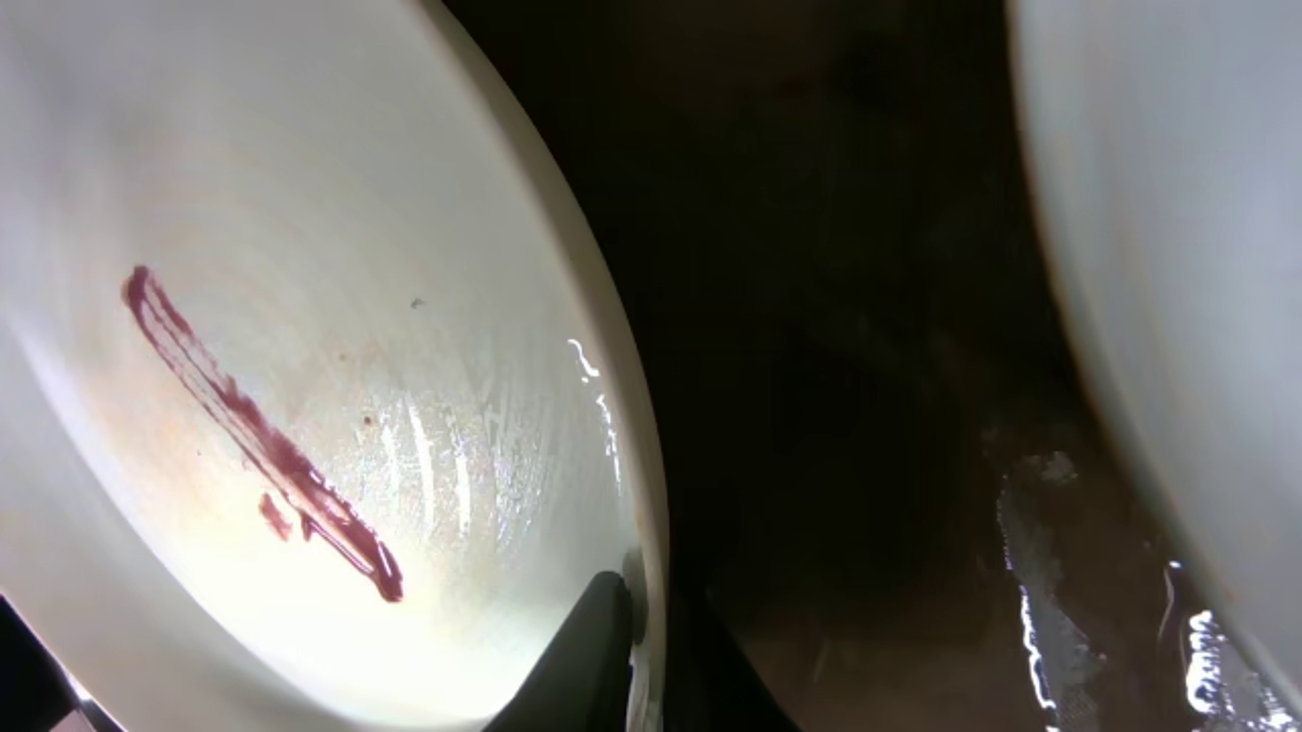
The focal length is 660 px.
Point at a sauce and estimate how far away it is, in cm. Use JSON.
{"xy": [257, 440], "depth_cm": 13.0}
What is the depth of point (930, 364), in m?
0.072
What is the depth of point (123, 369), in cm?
14.2
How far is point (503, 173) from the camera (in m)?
0.083
